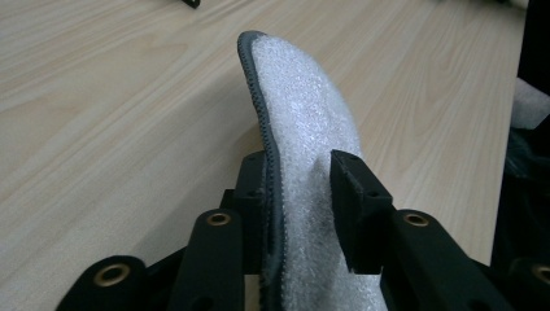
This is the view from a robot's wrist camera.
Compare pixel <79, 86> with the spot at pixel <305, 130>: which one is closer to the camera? the spot at pixel <305, 130>
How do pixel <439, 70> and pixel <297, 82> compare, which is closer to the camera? pixel <297, 82>
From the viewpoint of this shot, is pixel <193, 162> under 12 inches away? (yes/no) yes
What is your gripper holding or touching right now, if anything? It is gripping a soft, pale grey fabric item with a dark stitched edge.
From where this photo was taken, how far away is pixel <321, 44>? 9.1 inches
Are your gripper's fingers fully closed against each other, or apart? Apart
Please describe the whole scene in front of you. Two black gripper fingers with brass-coloured fittings are around a pale, fuzzy fabric piece with a dark grey stitched border. Below it is a light wood-grain surface, with a dark area along the right side. A small part of a black object shows at the top edge.
